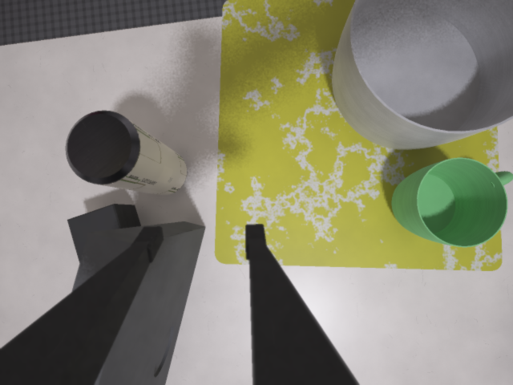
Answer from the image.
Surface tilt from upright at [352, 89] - 1°
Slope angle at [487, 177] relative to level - 89°
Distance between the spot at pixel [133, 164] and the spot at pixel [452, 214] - 32.7 centimeters
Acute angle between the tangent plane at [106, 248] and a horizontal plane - 0°
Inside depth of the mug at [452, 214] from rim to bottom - 6.0 centimeters
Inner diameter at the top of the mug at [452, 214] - 7.9 centimeters
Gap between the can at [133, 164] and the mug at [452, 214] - 22.8 centimeters
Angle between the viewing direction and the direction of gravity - 4°
